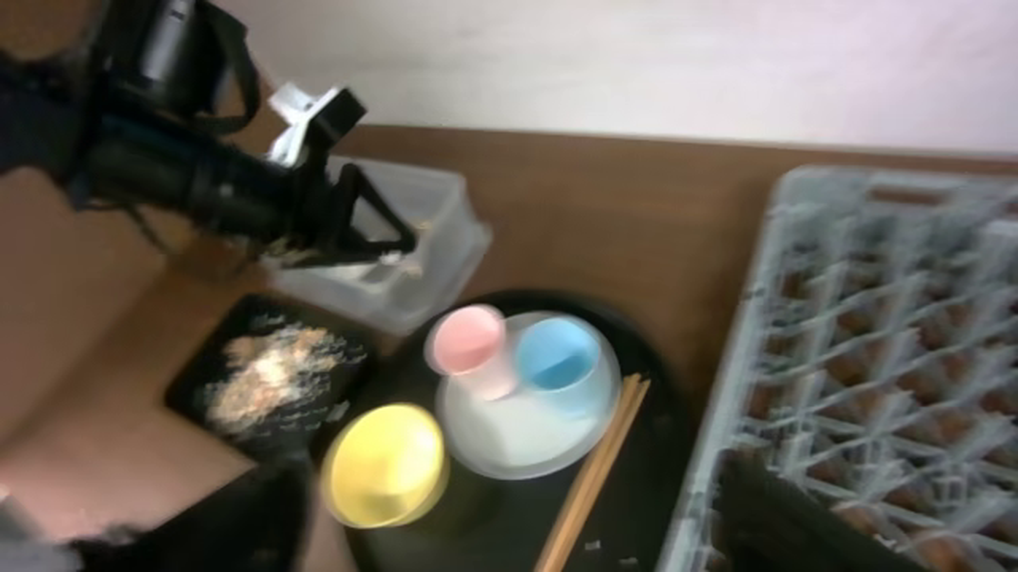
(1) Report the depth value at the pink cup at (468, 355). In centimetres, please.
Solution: ~50.2 cm
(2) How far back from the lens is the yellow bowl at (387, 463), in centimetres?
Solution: ~53.8 cm
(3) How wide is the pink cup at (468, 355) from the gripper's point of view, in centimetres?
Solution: ~7.4 cm
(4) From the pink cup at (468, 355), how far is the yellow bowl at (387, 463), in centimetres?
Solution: ~15.2 cm
